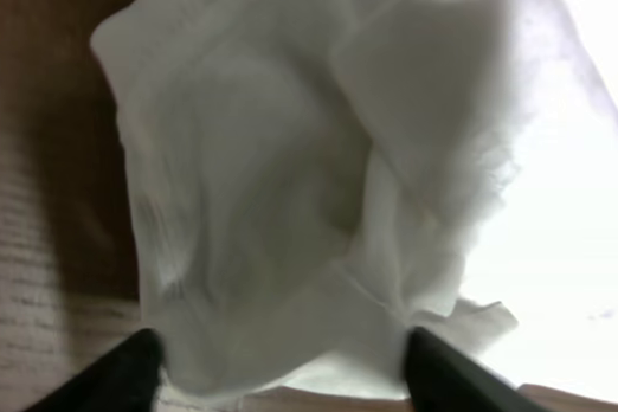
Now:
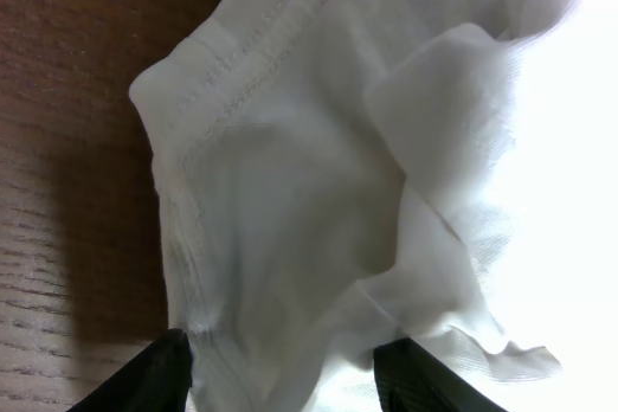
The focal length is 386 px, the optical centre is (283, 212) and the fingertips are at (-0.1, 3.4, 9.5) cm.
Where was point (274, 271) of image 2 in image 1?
[241, 224]
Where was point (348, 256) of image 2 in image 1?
[313, 213]
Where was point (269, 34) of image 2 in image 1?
out of view
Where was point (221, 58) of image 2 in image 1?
[184, 7]
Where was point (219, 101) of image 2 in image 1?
[182, 51]
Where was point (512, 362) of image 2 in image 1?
[470, 321]
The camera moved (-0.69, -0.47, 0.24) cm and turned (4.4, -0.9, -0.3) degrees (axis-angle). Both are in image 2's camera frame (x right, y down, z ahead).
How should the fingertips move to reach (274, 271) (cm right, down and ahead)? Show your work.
In image 1: (241, 224)
Lens distortion: small
Without the rotation = (241, 224) rotated by (-4.4, 0.9, 0.3) degrees = (247, 254)
Disparity in x = 247 − 274 = -27 px
Pixels from centre = 247 − 283 = -36 px
Depth = (focal length × move right − pixels from centre × move ahead) ÷ disparity = (386 × (-0.69) − (-36) × 0.24) ÷ (-27) = (-266.34 − (-8.64)) ÷ (-27) = -257.7 ÷ (-27) = 9.5 cm
Right of the camera = (x − centre x) × depth ÷ focal length = (274 − 283) × 9.5 ÷ 386 = -0.2 cm
Down from the camera = (y − centre y) × depth ÷ focal length = (271 − 212) × 9.5 ÷ 386 = 1.5 cm
From the fingertips = (right, down, depth) − fingertips = (-0.2, 1.5, 9.5) − (-0.1, 3.4, 9.5) = (-0.1, -1.9, 0.0) cm
Between the fingers? maybe
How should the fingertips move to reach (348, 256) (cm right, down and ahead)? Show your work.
In image 1: (313, 213)
Lens distortion: small
Without the rotation = (313, 213) rotated by (-4.4, 0.9, 0.3) degrees = (319, 243)
Disparity in x = 319 − 348 = -29 px
Pixels from centre = 319 − 283 = 36 px
Depth = (focal length × move right − pixels from centre × move ahead) ÷ disparity = (386 × (-0.69) − 36 × 0.24) ÷ (-29) = (-266.34 − 8.64) ÷ (-29) = -274.98 ÷ (-29) = 9.5 cm
Right of the camera = (x − centre x) × depth ÷ focal length = (348 − 283) × 9.5 ÷ 386 = 1.6 cm
Down from the camera = (y − centre y) × depth ÷ focal length = (256 − 212) × 9.5 ÷ 386 = 1.1 cm
From the fingertips = (right, down, depth) − fingertips = (1.6, 1.1, 9.5) − (-0.1, 3.4, 9.5) = (1.7, -2.3, 0.0) cm
Between the fingers? no
